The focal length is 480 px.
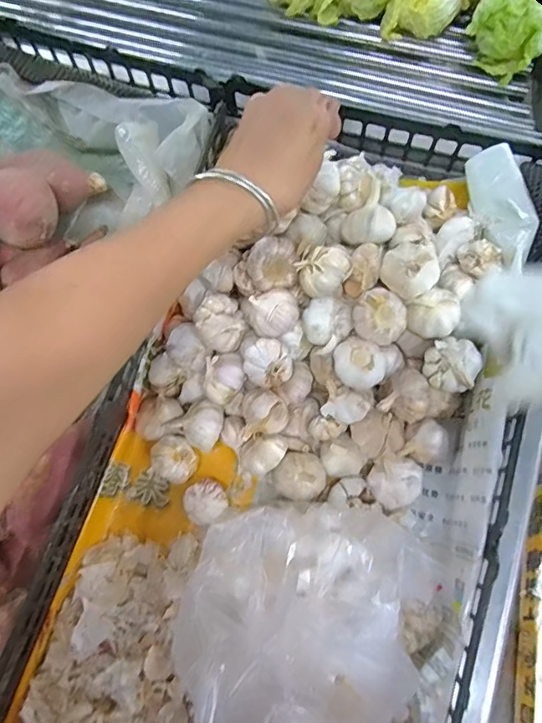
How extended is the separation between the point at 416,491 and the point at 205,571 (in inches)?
9.17

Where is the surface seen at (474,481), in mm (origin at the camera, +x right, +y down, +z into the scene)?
(182, 108, 426)

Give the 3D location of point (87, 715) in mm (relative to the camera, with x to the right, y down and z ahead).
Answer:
(-171, 329, 416)

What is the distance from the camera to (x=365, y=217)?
46.2 centimetres

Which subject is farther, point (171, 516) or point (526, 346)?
point (171, 516)

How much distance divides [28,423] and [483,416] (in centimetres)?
36.9

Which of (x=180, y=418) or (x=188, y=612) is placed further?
(x=180, y=418)

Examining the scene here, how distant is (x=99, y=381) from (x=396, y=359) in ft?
0.994

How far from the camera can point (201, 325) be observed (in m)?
0.478

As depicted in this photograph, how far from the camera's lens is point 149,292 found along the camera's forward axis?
29.4cm

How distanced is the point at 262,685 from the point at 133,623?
8.84 inches

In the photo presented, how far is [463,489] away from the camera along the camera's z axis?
1.439 ft

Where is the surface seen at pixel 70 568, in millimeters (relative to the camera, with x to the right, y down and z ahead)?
(-197, 203, 451)

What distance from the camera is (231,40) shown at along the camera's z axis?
0.889m

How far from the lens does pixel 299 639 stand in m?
0.315

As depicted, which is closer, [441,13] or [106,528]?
[106,528]

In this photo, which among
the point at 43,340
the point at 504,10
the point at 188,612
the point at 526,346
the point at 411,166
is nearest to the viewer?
the point at 526,346

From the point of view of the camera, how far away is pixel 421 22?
0.894 metres

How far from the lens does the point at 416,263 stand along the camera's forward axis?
0.436 meters

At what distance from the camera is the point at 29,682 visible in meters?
0.423

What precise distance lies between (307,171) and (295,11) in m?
0.792

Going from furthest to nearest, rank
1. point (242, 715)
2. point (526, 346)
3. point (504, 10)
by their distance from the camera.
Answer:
point (504, 10)
point (242, 715)
point (526, 346)

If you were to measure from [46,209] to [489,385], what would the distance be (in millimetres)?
510
